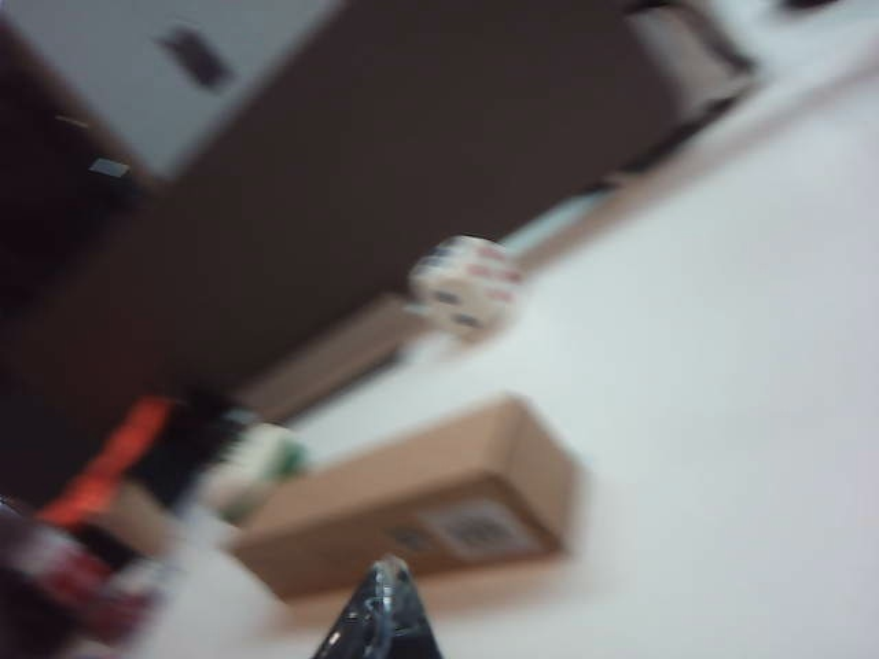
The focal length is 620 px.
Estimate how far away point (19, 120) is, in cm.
217.8
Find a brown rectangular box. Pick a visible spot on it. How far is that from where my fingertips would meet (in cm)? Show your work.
Where the fingertips would meet: at (389, 570), depth ≈ 9.6 cm
Brown rectangular box: at (474, 490), depth ≈ 34.2 cm
Ahead = object depth - fingertip depth = 34.2 - 9.6 = 24.6 cm
Right of the fingertips ≈ 2.4 cm
Down from the fingertips ≈ 5.2 cm
Distance = √(ahead² + right² + down²) = √(24.6² + 2.4² + 5.2²) = 25.3 cm
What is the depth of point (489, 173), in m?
0.74
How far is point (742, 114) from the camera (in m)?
0.69
